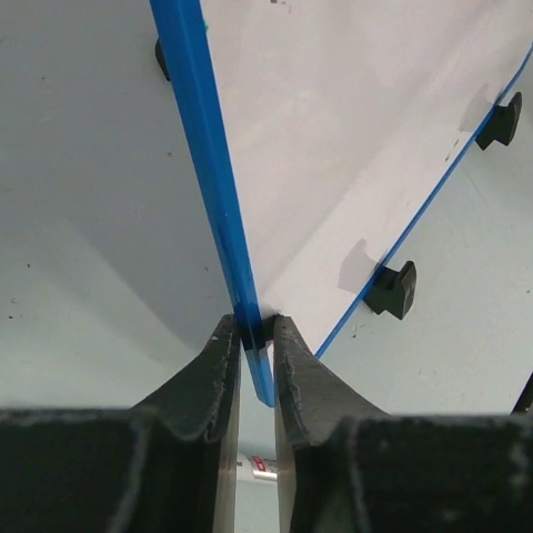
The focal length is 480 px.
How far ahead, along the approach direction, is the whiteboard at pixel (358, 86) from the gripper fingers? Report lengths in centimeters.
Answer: 3.9 cm
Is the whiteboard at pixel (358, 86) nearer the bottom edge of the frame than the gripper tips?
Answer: no
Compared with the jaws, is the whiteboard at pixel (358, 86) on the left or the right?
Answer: right
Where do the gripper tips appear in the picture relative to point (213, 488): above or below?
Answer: above
